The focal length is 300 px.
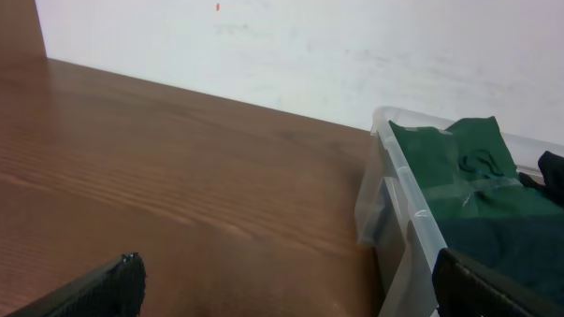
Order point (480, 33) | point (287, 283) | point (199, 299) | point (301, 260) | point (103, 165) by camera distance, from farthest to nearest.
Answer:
point (480, 33), point (103, 165), point (301, 260), point (287, 283), point (199, 299)

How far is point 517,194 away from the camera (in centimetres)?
27.7

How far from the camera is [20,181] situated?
322 mm

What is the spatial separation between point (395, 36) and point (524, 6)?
0.639 ft

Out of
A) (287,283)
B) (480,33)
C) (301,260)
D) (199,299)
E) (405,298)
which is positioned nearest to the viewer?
(405,298)

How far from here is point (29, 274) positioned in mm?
241

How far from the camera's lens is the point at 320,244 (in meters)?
0.332

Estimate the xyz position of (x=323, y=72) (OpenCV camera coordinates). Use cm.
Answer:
(7.6, -16.0, 56.5)

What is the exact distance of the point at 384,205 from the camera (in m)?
0.302

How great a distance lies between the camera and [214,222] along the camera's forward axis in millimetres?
330

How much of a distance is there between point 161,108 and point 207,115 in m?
0.079

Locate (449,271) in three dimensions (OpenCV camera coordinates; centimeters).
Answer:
(4.5, 3.0, 8.1)

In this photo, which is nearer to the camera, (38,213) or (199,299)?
(199,299)

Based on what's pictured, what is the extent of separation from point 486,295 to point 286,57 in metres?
0.540

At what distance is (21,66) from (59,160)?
33.1cm

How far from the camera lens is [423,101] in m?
0.568

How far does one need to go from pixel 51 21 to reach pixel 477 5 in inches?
30.07

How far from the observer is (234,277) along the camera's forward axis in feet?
0.910

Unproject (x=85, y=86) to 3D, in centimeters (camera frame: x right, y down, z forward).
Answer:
(-35.2, -12.9, 53.9)

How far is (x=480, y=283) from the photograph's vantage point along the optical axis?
0.070m

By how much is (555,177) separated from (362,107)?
0.327 meters

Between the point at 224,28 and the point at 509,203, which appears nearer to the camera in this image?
the point at 509,203
